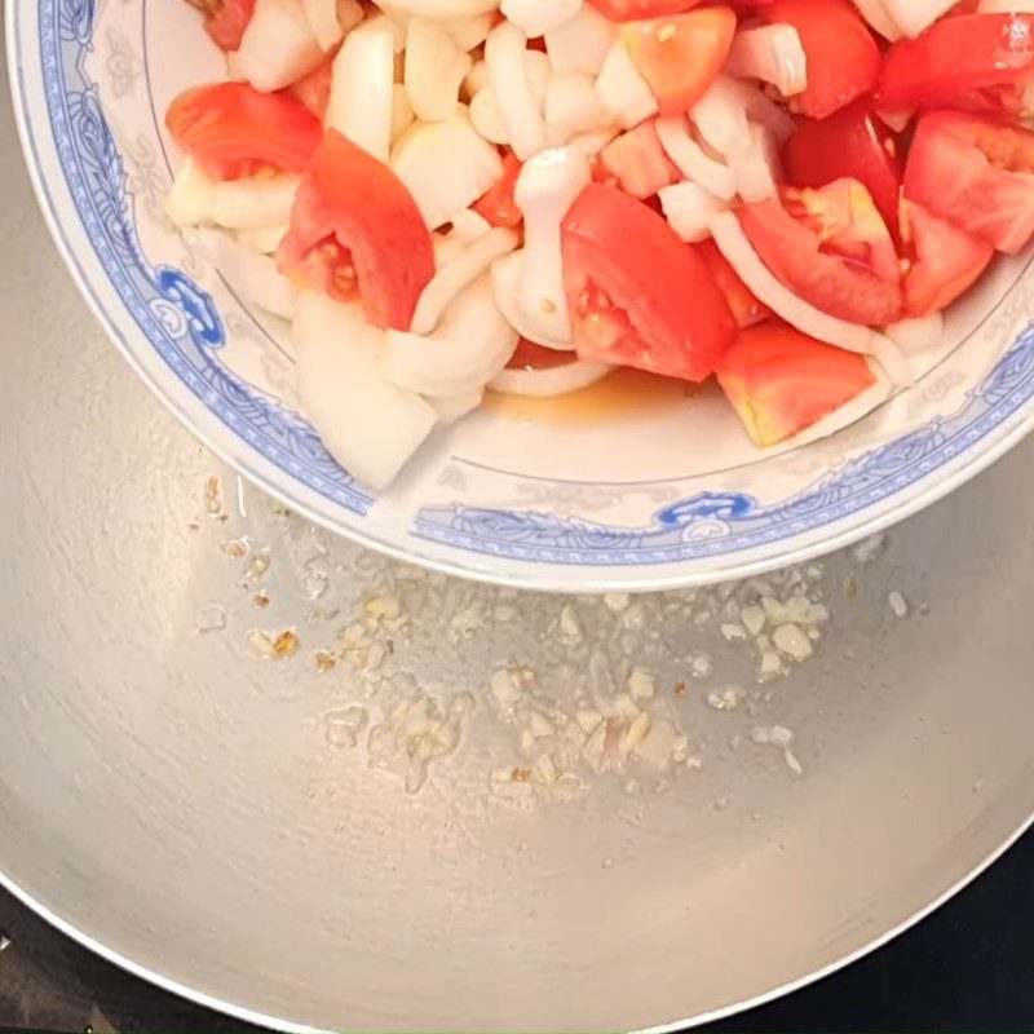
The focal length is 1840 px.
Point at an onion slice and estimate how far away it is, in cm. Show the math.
Location: (796, 305)
Edges: (711, 233), (910, 383)
Apparent span = sqrt((910 - 711)**2 + (383 - 233)**2) = 249 px
Physical span ~ 5.0 cm
Depth = focal length * physical span / apparent span = 1840 * 5.0 / 249 = 36.9 cm
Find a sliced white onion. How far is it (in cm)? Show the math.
Location: (356, 392)
Edges: (304, 291), (394, 474)
Apparent span = sqrt((394 - 304)**2 + (474 - 291)**2) = 204 px
Physical span ~ 4.1 cm
Depth = focal length * physical span / apparent span = 1840 * 4.1 / 204 = 37.0 cm
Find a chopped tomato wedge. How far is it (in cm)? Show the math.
Location: (359, 235)
Edges: (318, 150), (403, 328)
Apparent span = sqrt((403 - 318)**2 + (328 - 150)**2) = 197 px
Physical span ~ 4.0 cm
Depth = focal length * physical span / apparent span = 1840 * 4.0 / 197 = 37.4 cm
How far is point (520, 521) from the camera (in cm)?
36.5
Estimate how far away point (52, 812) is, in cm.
43.5
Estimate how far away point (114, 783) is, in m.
0.436
